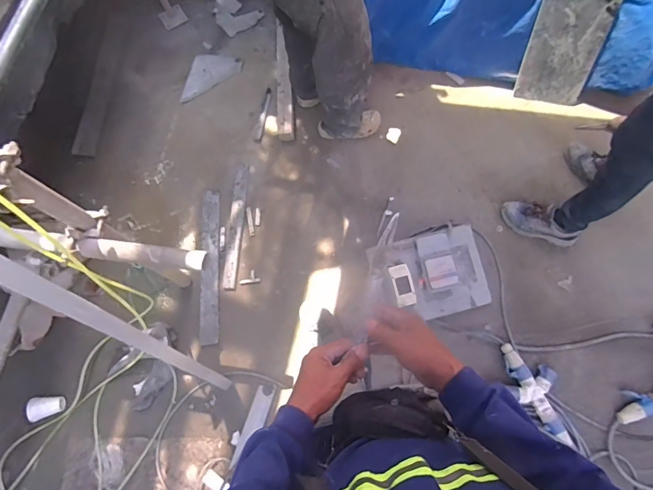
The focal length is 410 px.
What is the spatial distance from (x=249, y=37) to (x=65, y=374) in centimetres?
163.2

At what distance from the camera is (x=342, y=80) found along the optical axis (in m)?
1.415

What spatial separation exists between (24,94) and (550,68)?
7.278ft

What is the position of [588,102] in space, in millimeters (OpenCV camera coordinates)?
(1103, -602, 1675)

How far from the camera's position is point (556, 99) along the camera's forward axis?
168.5cm

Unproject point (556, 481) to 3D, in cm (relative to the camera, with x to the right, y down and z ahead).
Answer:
(24.7, 25.3, 42.8)

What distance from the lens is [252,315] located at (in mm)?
1544

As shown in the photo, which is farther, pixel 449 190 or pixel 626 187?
pixel 449 190

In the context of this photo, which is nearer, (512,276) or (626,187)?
(626,187)

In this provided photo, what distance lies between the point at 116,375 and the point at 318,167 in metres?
1.064

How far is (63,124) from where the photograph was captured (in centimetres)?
184.7

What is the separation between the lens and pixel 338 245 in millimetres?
1592

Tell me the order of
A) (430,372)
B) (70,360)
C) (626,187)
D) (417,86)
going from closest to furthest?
1. (430,372)
2. (626,187)
3. (70,360)
4. (417,86)

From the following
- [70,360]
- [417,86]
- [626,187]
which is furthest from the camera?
[417,86]

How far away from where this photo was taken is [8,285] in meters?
1.244

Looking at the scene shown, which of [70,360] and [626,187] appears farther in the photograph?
[70,360]

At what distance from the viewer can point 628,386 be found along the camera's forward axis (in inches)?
52.90

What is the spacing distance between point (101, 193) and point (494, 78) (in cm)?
172.9

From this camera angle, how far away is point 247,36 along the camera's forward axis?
76.62 inches

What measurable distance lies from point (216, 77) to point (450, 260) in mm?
1322

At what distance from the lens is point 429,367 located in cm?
53.8

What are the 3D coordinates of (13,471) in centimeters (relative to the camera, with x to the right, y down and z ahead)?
(-104.6, 75.7, 141.4)

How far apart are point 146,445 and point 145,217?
0.863m
